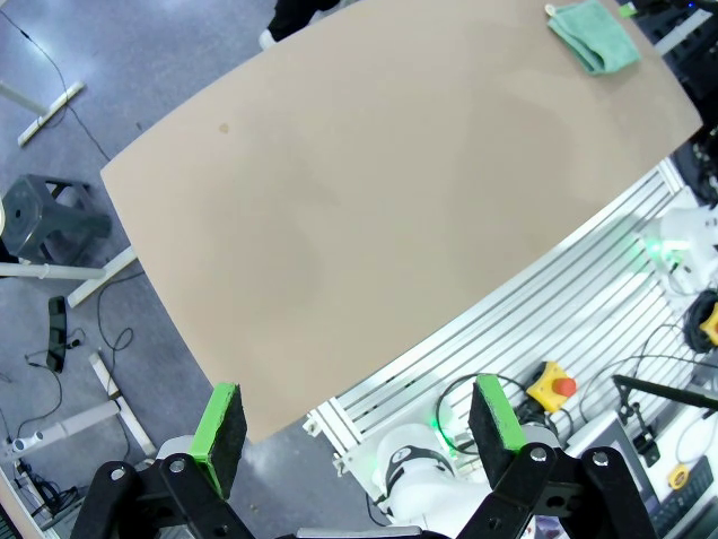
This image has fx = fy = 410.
- In terms of depth, which comes first from the camera: the spot at (609, 139) or the spot at (54, 268)?
- The spot at (609, 139).
- Determine the distance from the spot at (101, 323) to the spot at (242, 183). I need it in centimeters.
- 135.1cm.
- Has the spot at (71, 409) got more than 60cm of space between it and the camera?
- Yes.
- So how far away from us is the spot at (667, 323) in this picture? I need it in centimeters.
- 79.1cm.
- From where the camera sits, does the spot at (101, 323) lie nearer than the spot at (679, 498)?
- No.
- Quick one: depth of the spot at (242, 183)? I need it in centimeters.
- 67.5cm.
- Let me check the distance from the spot at (609, 139) to the spot at (54, 268). I need it in centimeters.
- 168.9cm.
